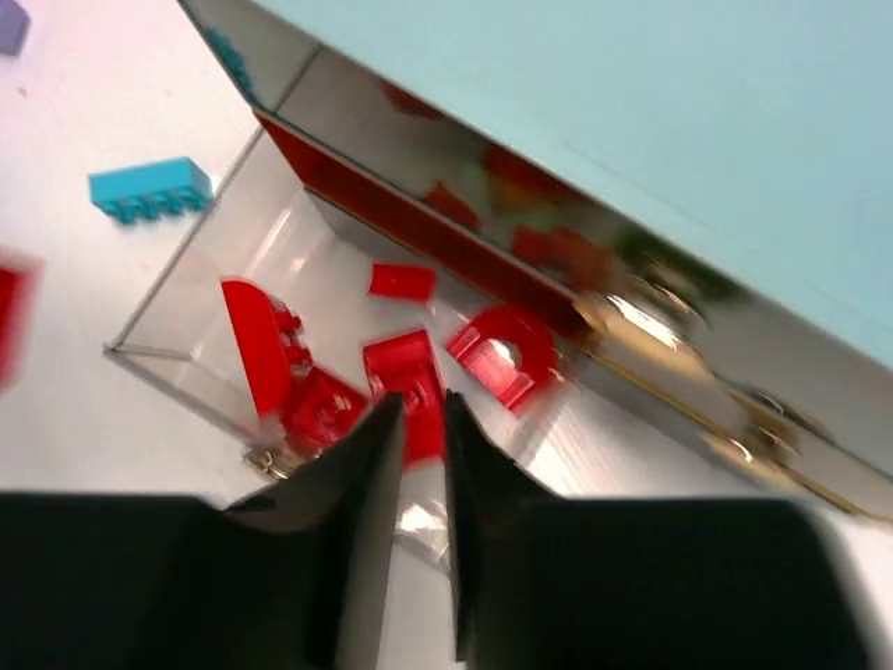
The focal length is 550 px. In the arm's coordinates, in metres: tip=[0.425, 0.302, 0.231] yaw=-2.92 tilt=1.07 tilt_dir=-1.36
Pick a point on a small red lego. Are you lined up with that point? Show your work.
Small red lego: at (504, 327)
Where the gripper would land if lowered straight down: (431, 428)
Offset right in the picture ≈ 0.034 m
Offset up in the picture ≈ 0.044 m
Picture right, in the arm's axes = (cos(yaw), sin(yaw)) = (cos(-2.92), sin(-2.92)) = (-0.976, -0.220)
Picture up, in the arm's axes = (-sin(yaw), cos(yaw)) = (0.220, -0.976)
Move = offset right × picture right + offset up × picture up = 0.034 × (-0.976, -0.220) + 0.044 × (0.220, -0.976) = (-0.024, -0.050) m
Target = tip + move = (0.425, 0.302) + (-0.024, -0.050) = (0.401, 0.252) m
Length of the move = √((-0.024)² + (-0.050)²) = 0.055 m
Lined up (within 0.02 m)? 0.055 ≥ 0.02, so no
